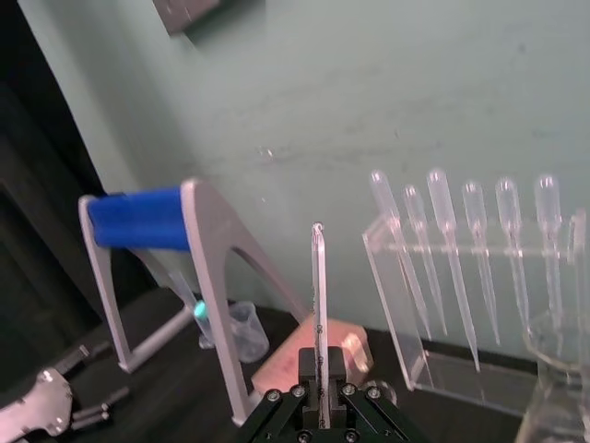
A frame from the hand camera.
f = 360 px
farther item, the spot at column 192, row 193 vs the spot at column 300, row 99 ... The spot at column 300, row 99.
depth reading for the spot at column 504, row 239 ... 26.8cm.
3D dist the spot at column 494, row 78 to the spot at column 192, row 193 ... 42.8cm.
less depth (the spot at column 494, row 78 vs the spot at column 277, row 181) ... The spot at column 494, row 78.
